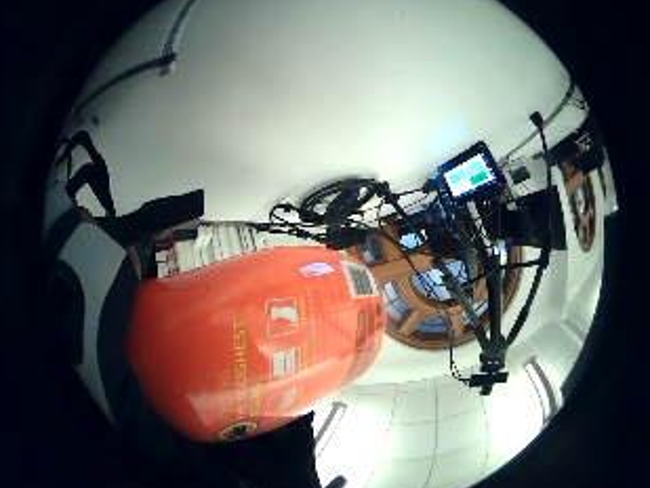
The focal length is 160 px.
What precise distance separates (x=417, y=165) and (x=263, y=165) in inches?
10.72

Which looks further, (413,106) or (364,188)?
(364,188)

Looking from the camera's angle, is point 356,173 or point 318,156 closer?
point 318,156

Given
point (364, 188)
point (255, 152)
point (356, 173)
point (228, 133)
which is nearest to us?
point (228, 133)

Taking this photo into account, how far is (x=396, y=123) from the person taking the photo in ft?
0.427

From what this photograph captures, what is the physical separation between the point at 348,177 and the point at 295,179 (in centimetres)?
8.8

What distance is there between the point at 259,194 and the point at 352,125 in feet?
0.468

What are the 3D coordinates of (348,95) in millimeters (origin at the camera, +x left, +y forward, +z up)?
(-17, 88, 111)

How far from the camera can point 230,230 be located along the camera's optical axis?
231.0cm

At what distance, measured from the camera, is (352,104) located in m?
0.097

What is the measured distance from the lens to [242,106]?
2.82 inches

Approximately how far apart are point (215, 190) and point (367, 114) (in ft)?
0.570

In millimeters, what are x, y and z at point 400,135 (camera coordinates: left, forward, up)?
(-91, 154, 131)

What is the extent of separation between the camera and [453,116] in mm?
122

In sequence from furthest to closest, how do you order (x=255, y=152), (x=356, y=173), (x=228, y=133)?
1. (x=356, y=173)
2. (x=255, y=152)
3. (x=228, y=133)

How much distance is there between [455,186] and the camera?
0.906 ft

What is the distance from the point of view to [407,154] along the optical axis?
0.206 metres

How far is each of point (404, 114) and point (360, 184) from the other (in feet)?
0.414

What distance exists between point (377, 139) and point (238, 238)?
274.3cm

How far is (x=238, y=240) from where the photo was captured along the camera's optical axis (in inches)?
95.95

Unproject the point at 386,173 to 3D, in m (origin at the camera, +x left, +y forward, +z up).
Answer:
(-0.110, 0.259, 0.127)

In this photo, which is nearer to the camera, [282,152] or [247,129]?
[247,129]

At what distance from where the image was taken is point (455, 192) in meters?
0.281
